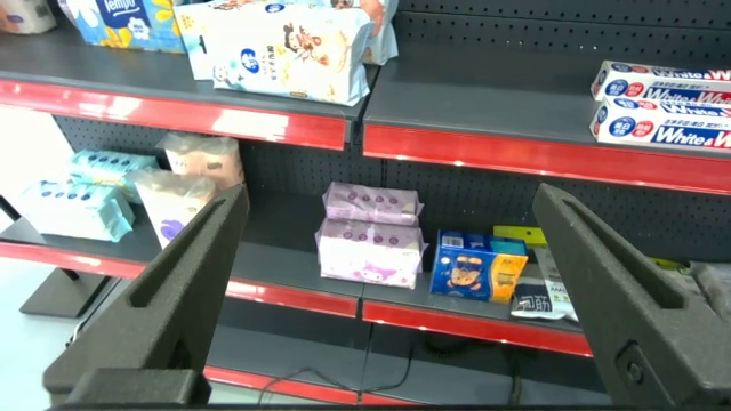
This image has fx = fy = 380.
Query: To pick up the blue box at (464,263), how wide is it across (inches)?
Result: around 6.3 inches
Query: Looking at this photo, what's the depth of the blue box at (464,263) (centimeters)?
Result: around 69.2 centimeters
